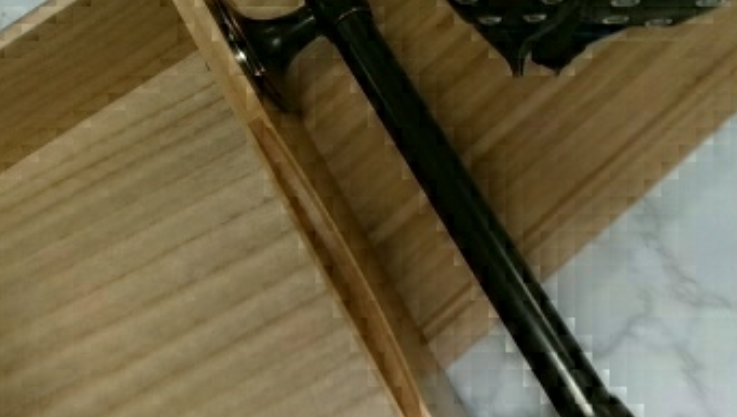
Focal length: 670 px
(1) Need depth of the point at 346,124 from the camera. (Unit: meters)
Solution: roughly 0.372 meters
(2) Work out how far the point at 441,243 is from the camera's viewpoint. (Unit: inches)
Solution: roughly 13.8 inches
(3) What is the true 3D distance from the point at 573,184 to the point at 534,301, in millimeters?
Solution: roughly 92 millimeters
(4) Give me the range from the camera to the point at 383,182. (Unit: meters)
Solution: roughly 0.362 meters
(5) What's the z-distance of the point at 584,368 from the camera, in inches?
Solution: roughly 10.6 inches
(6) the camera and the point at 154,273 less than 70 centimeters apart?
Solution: yes
